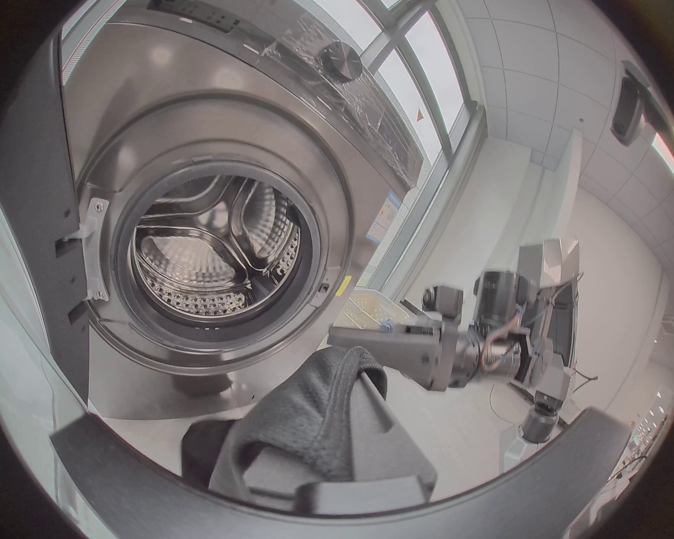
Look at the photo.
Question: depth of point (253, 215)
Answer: around 505 mm

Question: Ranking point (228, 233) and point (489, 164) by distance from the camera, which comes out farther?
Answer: point (489, 164)

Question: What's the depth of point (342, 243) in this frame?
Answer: around 353 mm

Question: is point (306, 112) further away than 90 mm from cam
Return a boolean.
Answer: true

